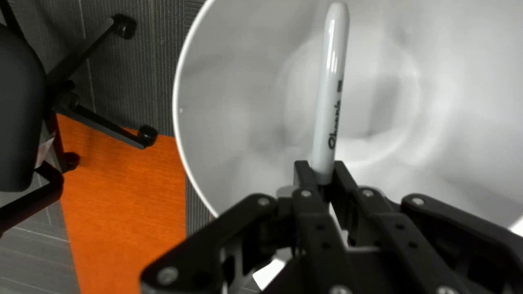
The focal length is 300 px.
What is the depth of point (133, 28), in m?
0.929
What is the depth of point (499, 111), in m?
0.146
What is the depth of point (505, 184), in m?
0.144
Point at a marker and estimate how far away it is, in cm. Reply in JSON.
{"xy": [331, 93], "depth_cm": 14.3}
